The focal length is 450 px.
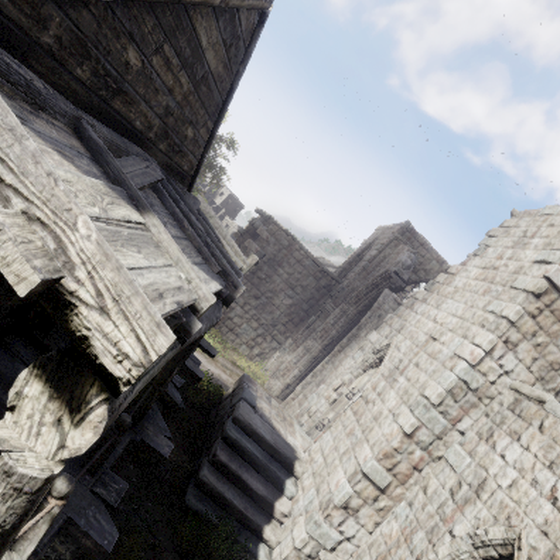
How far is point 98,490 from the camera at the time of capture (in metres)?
5.64

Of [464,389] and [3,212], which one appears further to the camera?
[464,389]

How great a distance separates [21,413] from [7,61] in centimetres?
251

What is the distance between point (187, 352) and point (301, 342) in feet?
51.0

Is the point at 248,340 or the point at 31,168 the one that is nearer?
the point at 31,168

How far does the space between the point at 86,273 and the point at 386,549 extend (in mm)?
9163

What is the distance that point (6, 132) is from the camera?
2513mm

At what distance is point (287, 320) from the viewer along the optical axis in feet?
78.4

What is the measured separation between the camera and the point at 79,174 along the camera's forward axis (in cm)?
368

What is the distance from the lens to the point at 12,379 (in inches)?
241

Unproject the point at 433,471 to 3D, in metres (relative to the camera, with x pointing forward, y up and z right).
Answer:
(9.66, -4.15, 3.37)

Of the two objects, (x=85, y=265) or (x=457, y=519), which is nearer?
(x=85, y=265)

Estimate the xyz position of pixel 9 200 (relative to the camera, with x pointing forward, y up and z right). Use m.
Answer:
(2.44, 0.41, -1.36)

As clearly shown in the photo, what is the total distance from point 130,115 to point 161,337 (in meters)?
4.51

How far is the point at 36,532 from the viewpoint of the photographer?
4198 millimetres

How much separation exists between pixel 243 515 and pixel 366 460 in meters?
2.96

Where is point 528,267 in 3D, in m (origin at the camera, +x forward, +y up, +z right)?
(10.37, 0.29, 6.02)

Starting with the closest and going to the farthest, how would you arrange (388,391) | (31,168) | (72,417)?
(31,168)
(72,417)
(388,391)

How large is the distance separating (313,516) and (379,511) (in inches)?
56.7

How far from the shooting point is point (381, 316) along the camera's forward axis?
16602 mm

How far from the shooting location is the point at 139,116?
6342 mm

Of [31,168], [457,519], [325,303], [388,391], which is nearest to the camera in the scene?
[31,168]

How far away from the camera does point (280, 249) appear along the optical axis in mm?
23621
